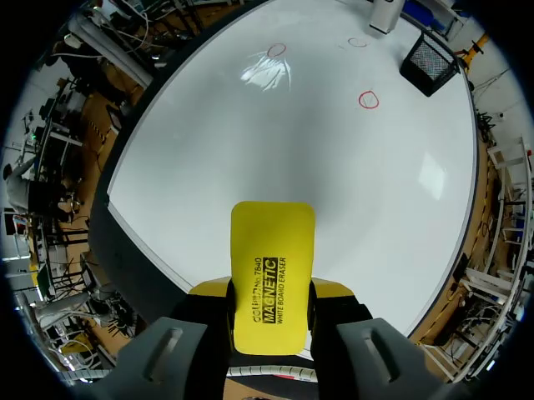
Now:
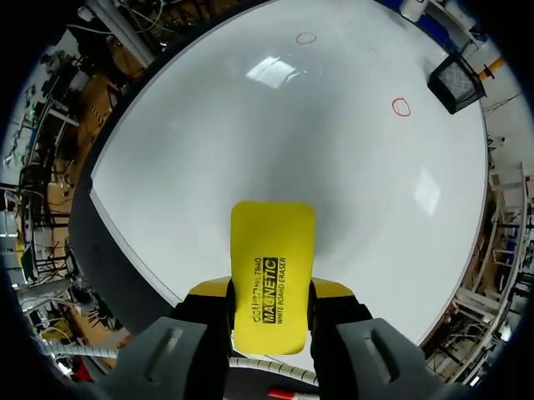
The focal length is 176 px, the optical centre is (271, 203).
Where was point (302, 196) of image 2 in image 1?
[279, 190]
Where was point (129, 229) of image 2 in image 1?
[148, 232]
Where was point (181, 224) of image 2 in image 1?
[190, 222]
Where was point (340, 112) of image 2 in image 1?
[308, 116]
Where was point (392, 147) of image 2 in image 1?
[359, 139]
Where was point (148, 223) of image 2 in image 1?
[164, 225]
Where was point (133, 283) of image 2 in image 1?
[153, 277]
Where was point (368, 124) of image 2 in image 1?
[334, 122]
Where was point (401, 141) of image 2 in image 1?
[369, 131]
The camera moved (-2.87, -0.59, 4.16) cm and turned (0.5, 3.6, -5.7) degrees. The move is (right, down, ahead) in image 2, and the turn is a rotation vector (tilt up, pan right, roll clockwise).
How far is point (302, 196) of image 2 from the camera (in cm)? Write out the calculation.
Same point in image 1: (279, 190)
Lens distortion: small
Without the rotation = (279, 190) rotated by (-0.5, -3.6, 5.7) degrees = (269, 192)
Shift in x = 269 - 302 = -33 px
Pixels from centre = 269 - 271 = -2 px
Depth = (focal length * move right - pixels from centre * move ahead) / shift = (176 * (-2.87) - (-2) * 4.16) / (-33) = (-505.12 - (-8.32)) / (-33) = -496.8 / (-33) = 15.1 cm
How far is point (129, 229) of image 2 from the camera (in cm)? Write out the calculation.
Same point in image 1: (148, 232)
Lens distortion: too large to triangulate
Estimated depth ~ 15.8 cm
